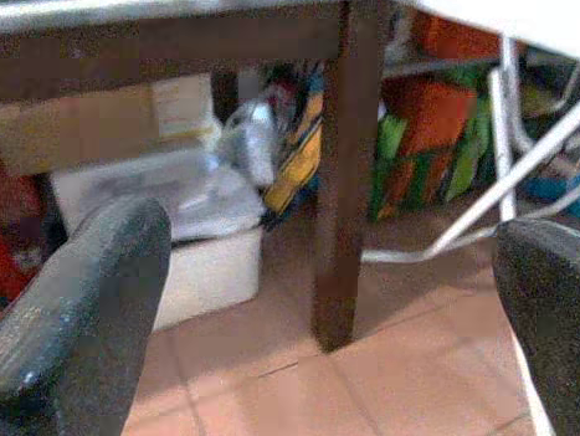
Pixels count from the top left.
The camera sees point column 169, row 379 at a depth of 999 millimeters.
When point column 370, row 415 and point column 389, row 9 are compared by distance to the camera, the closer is point column 389, row 9.
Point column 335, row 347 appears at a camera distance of 1039 millimeters.
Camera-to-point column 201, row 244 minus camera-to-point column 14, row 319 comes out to 916 millimeters.
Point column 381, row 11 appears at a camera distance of 626 millimeters.
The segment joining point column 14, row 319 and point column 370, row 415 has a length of 949 millimeters.
